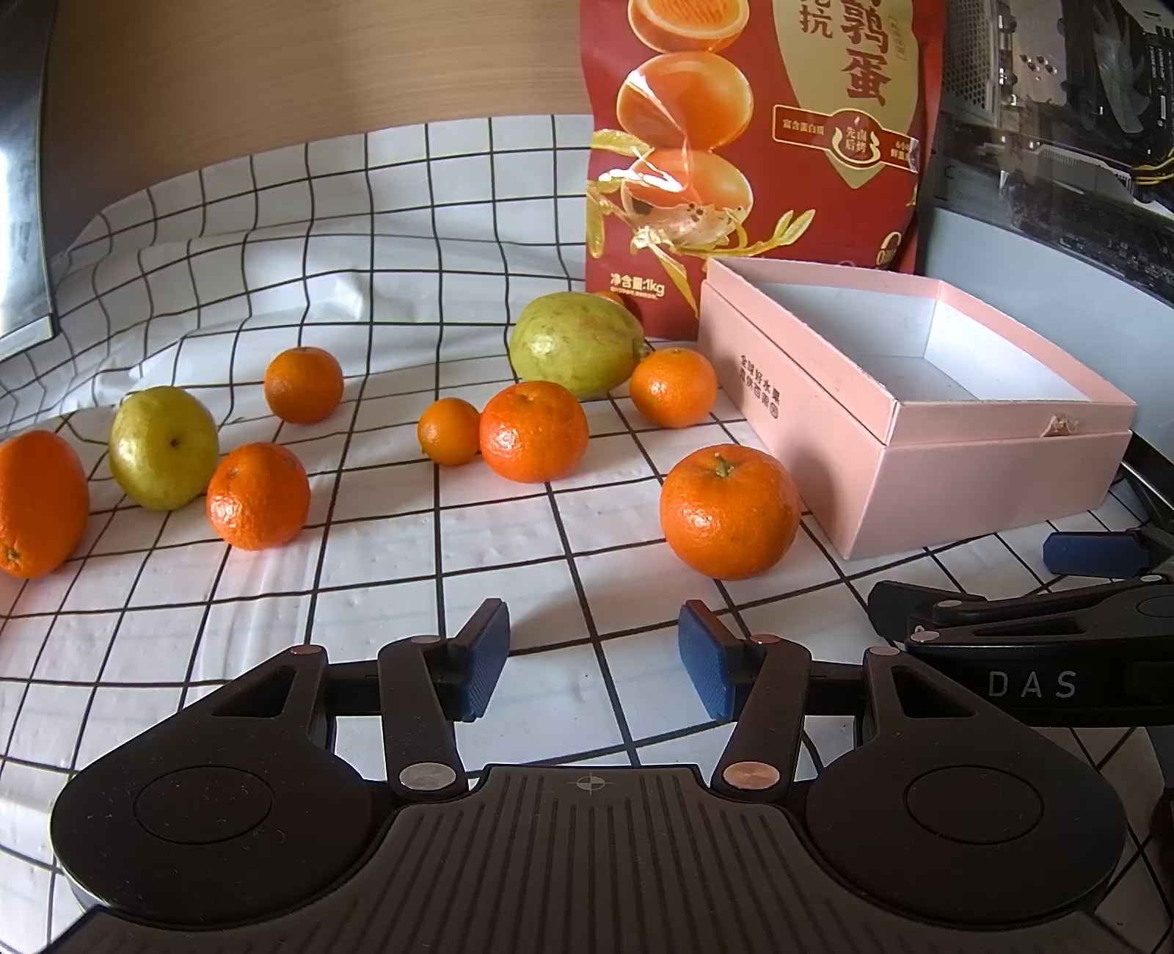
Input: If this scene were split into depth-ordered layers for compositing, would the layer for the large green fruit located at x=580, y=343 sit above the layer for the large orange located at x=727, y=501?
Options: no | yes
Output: no
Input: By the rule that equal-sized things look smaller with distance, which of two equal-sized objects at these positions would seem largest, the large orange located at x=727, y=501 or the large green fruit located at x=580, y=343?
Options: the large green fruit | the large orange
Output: the large orange
